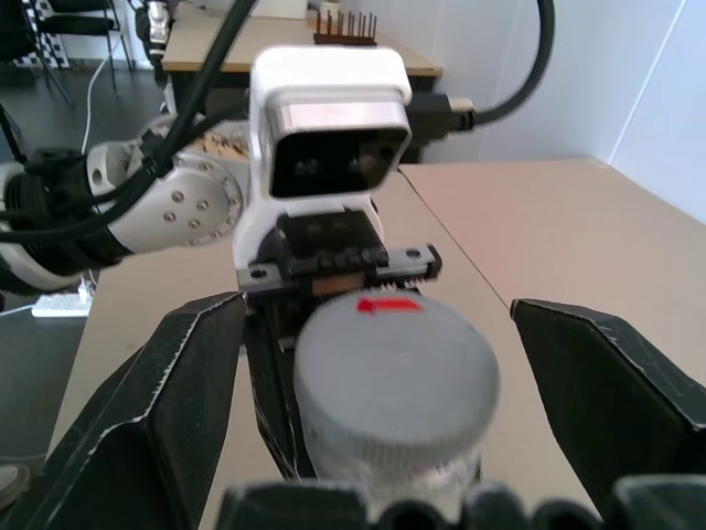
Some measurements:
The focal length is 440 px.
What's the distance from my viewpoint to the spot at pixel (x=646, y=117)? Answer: roughly 29.3 in
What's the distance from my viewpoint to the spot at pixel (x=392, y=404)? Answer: roughly 3.6 in
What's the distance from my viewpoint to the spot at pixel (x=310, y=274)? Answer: roughly 5.7 in
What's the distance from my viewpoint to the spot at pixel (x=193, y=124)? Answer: roughly 5.7 in
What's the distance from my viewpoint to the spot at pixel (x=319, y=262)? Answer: roughly 5.7 in
